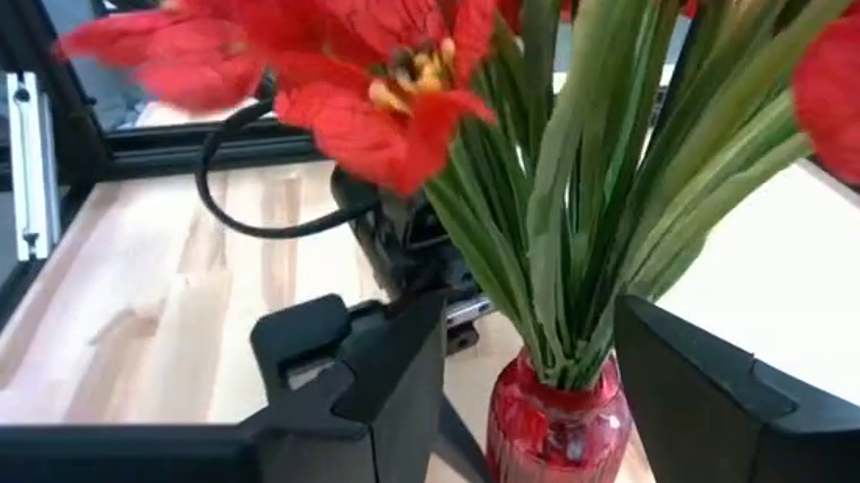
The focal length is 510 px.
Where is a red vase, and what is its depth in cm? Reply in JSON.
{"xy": [557, 432], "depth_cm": 15.9}
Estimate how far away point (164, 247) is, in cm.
40.9
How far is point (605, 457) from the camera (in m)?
0.163
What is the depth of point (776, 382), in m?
0.067
